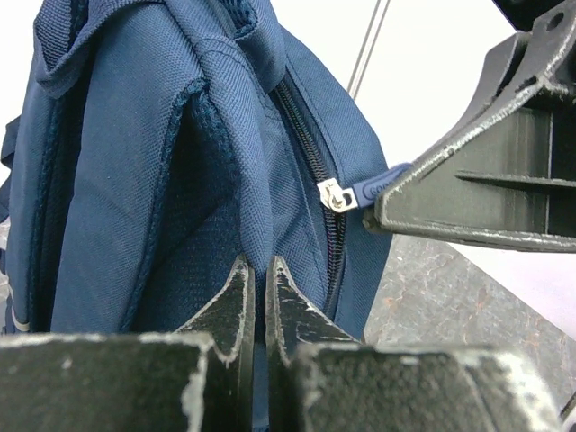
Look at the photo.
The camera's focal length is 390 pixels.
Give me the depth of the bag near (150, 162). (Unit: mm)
Around 130 millimetres.
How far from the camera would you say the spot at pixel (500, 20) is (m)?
Depth: 0.713 metres.
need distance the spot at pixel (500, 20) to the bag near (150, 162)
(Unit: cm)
That's roughly 79.6 centimetres.
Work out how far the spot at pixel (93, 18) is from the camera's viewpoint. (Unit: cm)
Depth: 14.1 centimetres.
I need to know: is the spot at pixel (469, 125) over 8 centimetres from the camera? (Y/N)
Y
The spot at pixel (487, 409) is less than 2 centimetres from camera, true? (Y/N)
N
